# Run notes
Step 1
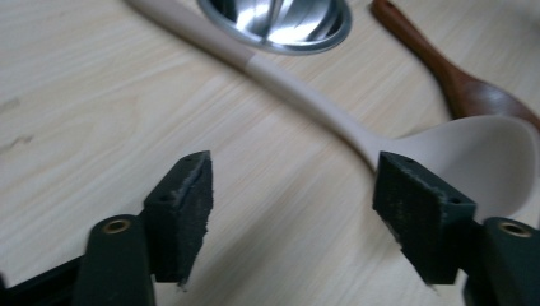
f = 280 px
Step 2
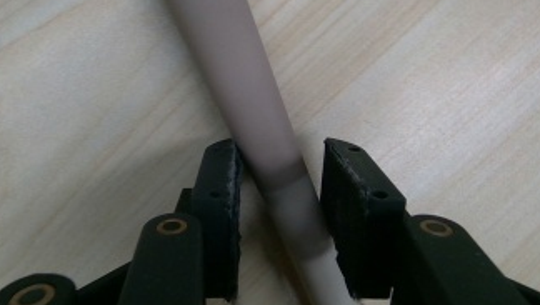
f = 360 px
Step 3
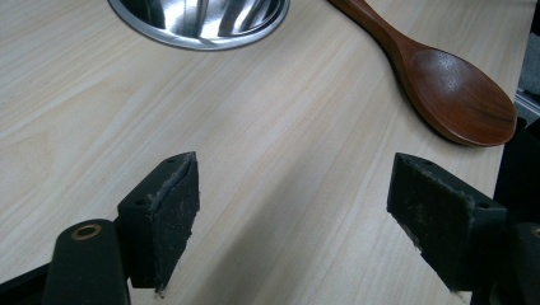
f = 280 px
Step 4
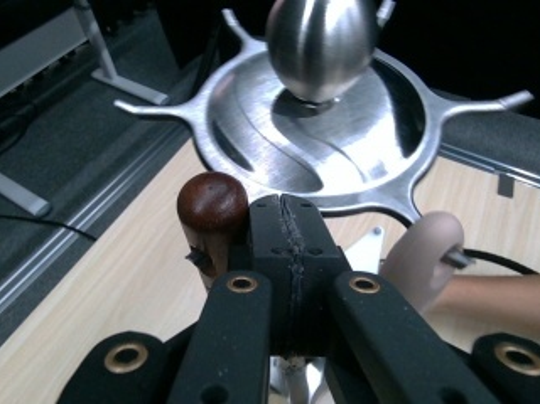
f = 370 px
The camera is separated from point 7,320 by 45.9 inches.
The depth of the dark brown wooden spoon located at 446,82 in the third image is 8.4 inches.
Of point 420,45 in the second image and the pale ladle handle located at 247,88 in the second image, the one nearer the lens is the pale ladle handle located at 247,88 in the second image.
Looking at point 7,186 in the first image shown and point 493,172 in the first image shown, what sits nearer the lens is point 7,186 in the first image shown.
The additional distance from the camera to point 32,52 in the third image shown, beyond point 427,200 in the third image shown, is 3.8 inches.
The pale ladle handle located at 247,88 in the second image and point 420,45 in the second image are 2.6 inches apart.
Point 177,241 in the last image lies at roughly 21.6 inches from the camera.
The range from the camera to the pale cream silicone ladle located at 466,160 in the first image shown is 7.2 inches.
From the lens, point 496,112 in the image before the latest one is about 8.1 inches away.
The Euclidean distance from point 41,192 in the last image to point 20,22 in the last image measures 27.6 inches.
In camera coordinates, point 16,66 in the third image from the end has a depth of 3.9 inches.
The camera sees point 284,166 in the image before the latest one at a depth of 6.8 inches.
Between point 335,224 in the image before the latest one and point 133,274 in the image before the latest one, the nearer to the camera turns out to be point 133,274 in the image before the latest one.
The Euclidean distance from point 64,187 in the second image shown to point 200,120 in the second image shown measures 1.8 inches.
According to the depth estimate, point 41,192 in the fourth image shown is 57.8 inches from the camera.
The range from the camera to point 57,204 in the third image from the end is 4.1 inches.
